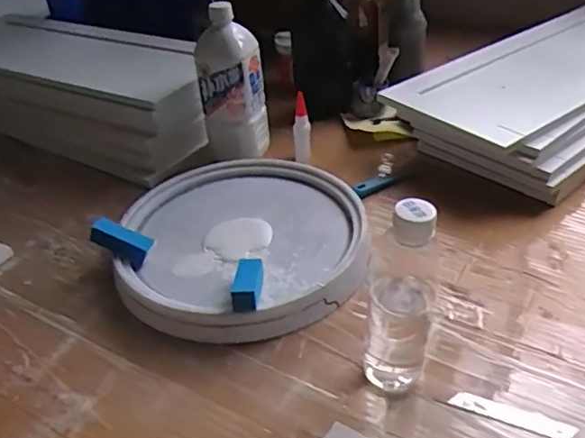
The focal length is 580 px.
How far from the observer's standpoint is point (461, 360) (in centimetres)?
55.5

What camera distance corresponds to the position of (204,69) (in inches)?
31.34

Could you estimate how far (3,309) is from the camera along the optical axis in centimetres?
65.1

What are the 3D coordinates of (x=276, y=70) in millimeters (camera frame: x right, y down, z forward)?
(-32, -293, 1155)

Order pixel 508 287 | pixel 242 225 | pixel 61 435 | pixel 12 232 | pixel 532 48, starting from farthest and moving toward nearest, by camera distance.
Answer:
pixel 532 48
pixel 12 232
pixel 242 225
pixel 508 287
pixel 61 435

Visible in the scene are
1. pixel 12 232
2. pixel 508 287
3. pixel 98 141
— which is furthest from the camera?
pixel 98 141

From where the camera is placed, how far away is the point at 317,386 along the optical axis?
0.543 meters

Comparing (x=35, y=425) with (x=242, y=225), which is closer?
(x=35, y=425)

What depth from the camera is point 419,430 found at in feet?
1.650

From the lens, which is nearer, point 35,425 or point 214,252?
point 35,425

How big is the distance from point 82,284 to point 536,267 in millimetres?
526

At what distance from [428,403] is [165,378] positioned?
0.248 meters

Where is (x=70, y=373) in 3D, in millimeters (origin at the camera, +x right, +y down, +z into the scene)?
(-216, 151, 570)

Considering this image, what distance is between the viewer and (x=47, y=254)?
717 mm

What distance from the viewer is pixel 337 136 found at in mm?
936

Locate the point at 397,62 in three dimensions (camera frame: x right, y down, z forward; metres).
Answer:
(0.183, -0.274, 1.023)

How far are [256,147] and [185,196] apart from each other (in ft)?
0.514

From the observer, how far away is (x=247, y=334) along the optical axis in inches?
22.91

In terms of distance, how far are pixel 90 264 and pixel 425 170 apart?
0.464m

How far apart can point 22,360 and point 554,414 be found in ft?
1.660

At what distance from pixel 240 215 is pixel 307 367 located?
0.237m

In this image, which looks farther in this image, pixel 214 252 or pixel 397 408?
pixel 214 252

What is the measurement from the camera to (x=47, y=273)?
71.0 cm
